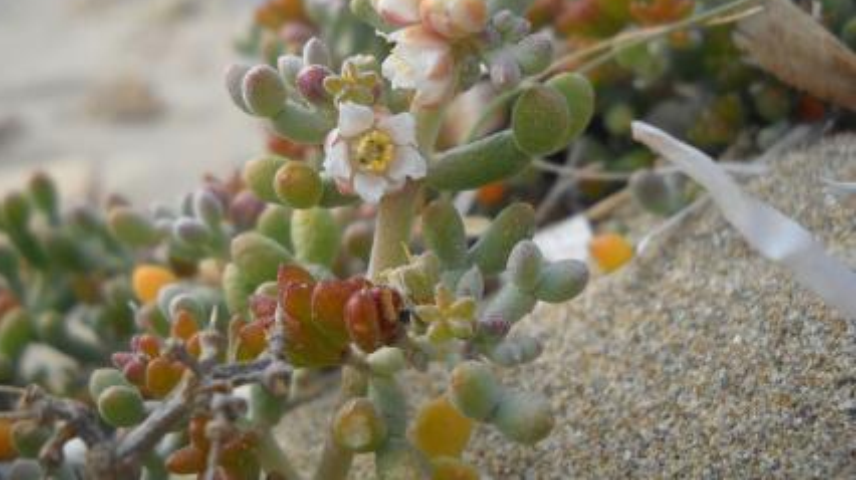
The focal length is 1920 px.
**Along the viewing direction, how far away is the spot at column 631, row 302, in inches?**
7.3 in.

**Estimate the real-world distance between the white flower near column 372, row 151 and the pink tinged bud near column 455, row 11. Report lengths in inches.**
0.5 in.

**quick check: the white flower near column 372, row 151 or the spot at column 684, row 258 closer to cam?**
The white flower near column 372, row 151.

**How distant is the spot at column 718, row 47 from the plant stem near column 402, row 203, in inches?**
2.2 in.

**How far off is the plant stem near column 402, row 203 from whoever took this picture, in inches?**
6.5 in.

